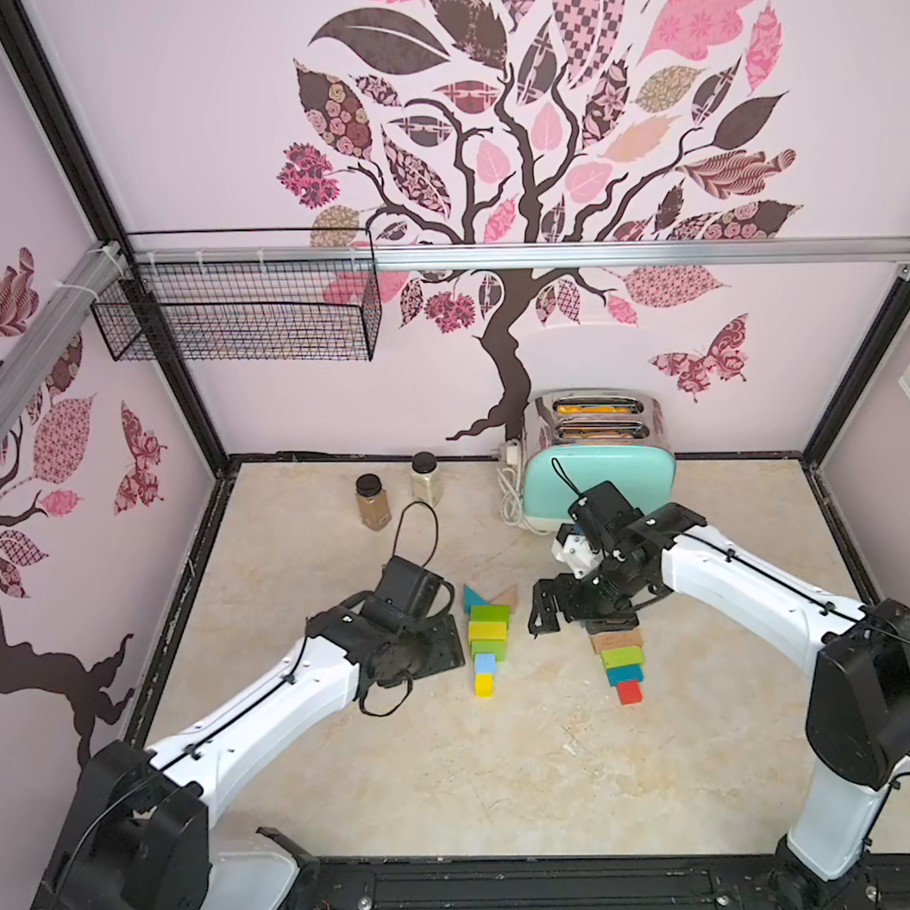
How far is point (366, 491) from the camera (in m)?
1.064
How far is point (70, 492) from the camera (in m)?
0.845
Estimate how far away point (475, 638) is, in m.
0.970
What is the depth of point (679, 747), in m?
0.879
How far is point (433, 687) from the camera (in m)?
0.937
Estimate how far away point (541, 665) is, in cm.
96.0
